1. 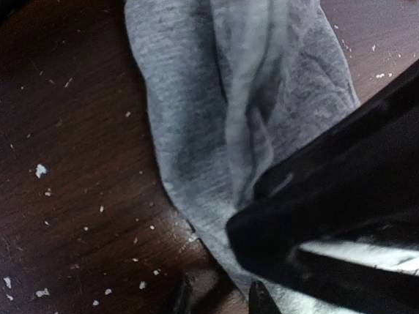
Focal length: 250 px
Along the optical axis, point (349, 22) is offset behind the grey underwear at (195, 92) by 2.1 inches.
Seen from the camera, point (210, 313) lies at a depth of 3.8 inches.
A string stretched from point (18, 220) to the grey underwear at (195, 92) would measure 3.2 inches.
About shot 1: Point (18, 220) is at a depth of 2.8 inches.
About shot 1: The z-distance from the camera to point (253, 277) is 3.5 inches.
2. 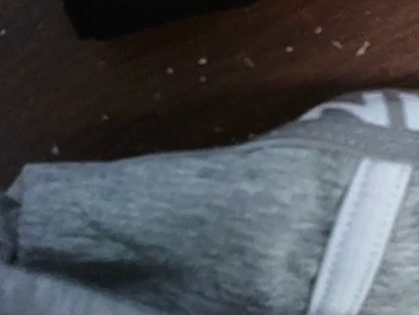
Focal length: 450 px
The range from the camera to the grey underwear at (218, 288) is 3.6 inches.
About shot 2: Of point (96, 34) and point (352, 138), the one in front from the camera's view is point (352, 138).
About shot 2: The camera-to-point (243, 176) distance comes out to 3.6 inches.
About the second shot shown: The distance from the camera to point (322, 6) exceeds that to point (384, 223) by 1.1 inches.
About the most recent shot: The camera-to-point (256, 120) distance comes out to 4.6 inches.
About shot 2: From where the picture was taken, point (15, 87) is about 5.1 inches away.
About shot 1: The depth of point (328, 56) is 3.6 inches.
